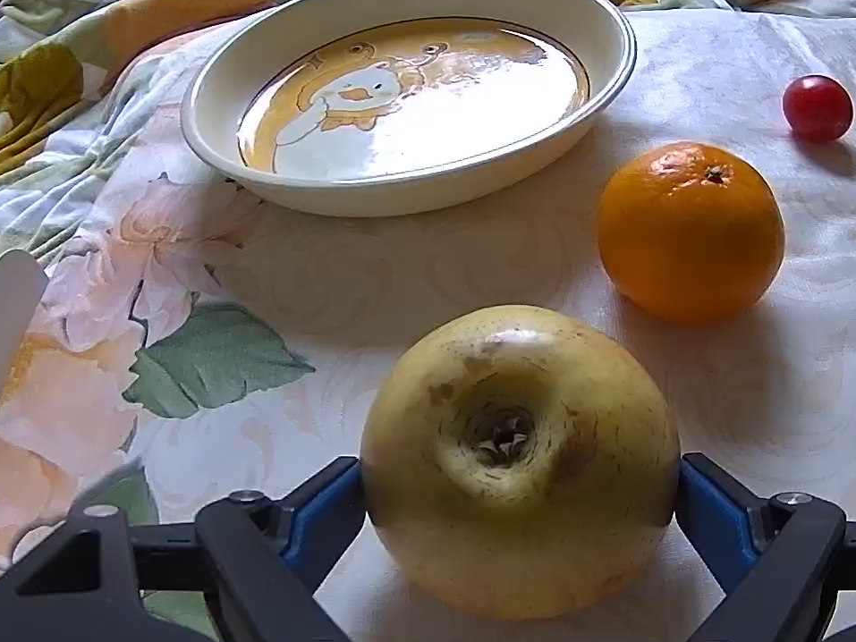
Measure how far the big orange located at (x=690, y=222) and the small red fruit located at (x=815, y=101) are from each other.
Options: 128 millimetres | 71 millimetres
128 millimetres
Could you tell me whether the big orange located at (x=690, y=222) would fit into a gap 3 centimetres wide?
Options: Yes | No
No
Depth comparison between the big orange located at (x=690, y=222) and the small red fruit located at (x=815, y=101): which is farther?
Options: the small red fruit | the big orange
the small red fruit
